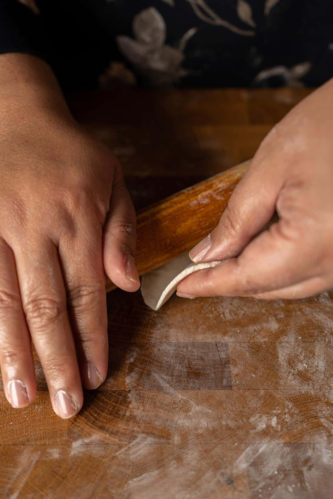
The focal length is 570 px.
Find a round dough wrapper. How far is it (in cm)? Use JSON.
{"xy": [168, 280], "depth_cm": 25.5}
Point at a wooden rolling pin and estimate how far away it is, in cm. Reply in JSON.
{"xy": [181, 220], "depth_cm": 24.8}
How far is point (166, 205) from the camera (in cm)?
24.9
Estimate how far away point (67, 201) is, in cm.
21.8
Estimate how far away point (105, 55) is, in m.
0.325
